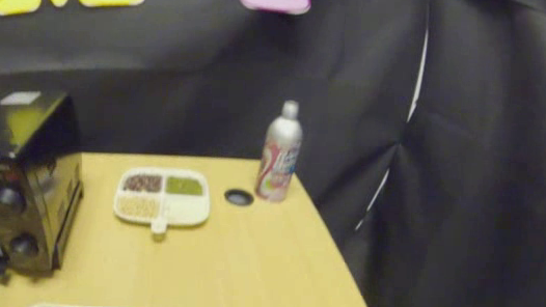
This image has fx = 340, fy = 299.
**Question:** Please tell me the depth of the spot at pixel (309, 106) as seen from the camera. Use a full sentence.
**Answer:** The spot at pixel (309, 106) lies at roughly 32.6 in from the camera.

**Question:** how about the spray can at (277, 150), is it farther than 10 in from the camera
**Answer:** yep

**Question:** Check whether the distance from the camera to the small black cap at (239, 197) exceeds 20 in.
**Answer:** yep

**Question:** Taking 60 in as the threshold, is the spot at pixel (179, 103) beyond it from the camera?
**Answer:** nope

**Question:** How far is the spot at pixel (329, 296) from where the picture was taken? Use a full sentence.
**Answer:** The camera sees the spot at pixel (329, 296) at a depth of 16.5 in.

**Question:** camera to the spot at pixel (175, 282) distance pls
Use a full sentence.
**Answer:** In camera coordinates, the spot at pixel (175, 282) has a depth of 14.8 in.

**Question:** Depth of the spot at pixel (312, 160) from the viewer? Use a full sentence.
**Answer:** The range from the camera to the spot at pixel (312, 160) is 35.4 in.

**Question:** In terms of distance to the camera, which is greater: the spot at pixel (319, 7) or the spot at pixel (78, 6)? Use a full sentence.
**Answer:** From the camera's viewpoint, the farther of the spot at pixel (319, 7) and the spot at pixel (78, 6) is the spot at pixel (319, 7).

